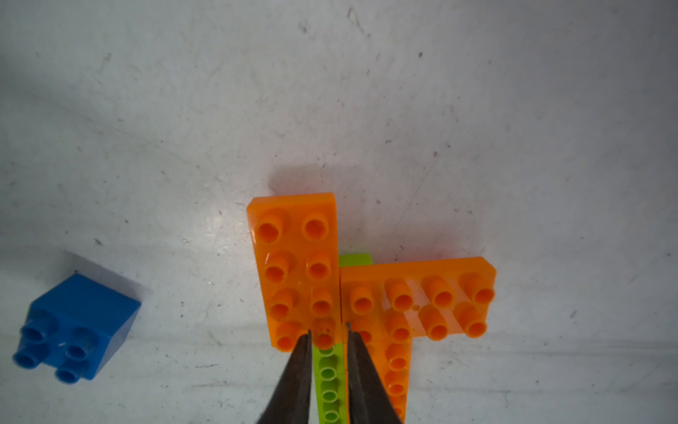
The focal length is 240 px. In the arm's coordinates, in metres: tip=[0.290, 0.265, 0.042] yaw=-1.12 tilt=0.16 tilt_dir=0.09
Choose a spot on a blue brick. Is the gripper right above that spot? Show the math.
Blue brick: at (81, 318)
Going straight down, the gripper lands at: (333, 336)
Offset right in the image ≈ -0.107 m
Offset up in the image ≈ 0.006 m
Image right, in the arm's axes = (cos(yaw), sin(yaw)) = (cos(-1.12), sin(-1.12)) = (0.436, -0.900)
Image up, in the arm's axes = (-sin(yaw), cos(yaw)) = (0.900, 0.436)
Move = offset right × image right + offset up × image up = -0.107 × (0.436, -0.900) + 0.006 × (0.900, 0.436) = (-0.041, 0.099) m
Target = tip + move = (0.290, 0.265) + (-0.041, 0.099) = (0.249, 0.364) m
Length of the move = √((-0.041)² + 0.099²) = 0.107 m
Lined up (within 0.02 m)? 0.107 ≥ 0.02, so no
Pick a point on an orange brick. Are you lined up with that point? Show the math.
Orange brick: at (293, 223)
Going straight down, the gripper lands at: (333, 336)
Offset right in the image ≈ -0.015 m
Offset up in the image ≈ 0.047 m
Image right, in the arm's axes = (cos(yaw), sin(yaw)) = (cos(-1.12), sin(-1.12)) = (0.436, -0.900)
Image up, in the arm's axes = (-sin(yaw), cos(yaw)) = (0.900, 0.436)
Move = offset right × image right + offset up × image up = -0.015 × (0.436, -0.900) + 0.047 × (0.900, 0.436) = (0.036, 0.034) m
Target = tip + move = (0.290, 0.265) + (0.036, 0.034) = (0.326, 0.299) m
Length of the move = √(0.036² + 0.034²) = 0.050 m
Lined up (within 0.02 m)? 0.050 ≥ 0.02, so no
